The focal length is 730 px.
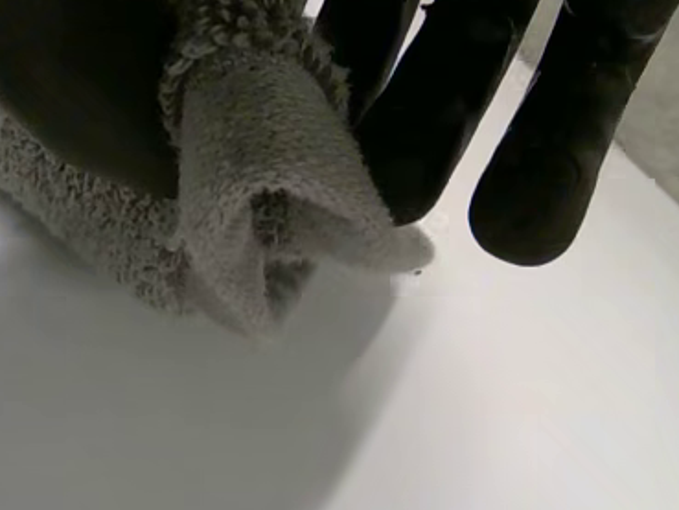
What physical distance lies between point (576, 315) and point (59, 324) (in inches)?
9.31

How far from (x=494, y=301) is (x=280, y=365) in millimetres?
122

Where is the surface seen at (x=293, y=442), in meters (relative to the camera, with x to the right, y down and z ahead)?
(-0.011, 0.046, 0.176)

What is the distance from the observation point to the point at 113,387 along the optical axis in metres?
0.154

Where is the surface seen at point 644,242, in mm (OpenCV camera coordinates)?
(192, -8, 468)

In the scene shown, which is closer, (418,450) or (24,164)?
(24,164)

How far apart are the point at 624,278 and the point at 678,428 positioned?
0.105 meters

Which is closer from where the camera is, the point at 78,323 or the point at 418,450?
the point at 78,323

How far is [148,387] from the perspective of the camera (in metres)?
0.160

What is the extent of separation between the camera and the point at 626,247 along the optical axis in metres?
0.436

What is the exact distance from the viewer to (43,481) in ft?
0.428

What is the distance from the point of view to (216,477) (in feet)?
0.508

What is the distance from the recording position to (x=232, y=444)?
0.164 metres

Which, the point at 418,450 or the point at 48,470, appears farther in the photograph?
the point at 418,450

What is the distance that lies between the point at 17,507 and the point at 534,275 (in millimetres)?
250

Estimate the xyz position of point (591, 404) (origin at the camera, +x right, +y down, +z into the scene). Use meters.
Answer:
(0.095, 0.056, 0.279)

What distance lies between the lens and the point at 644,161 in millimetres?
617

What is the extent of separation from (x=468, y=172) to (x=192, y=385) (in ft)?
0.742

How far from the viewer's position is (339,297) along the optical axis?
0.743ft

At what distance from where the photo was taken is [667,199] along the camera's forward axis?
602 mm

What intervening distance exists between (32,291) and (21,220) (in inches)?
0.86
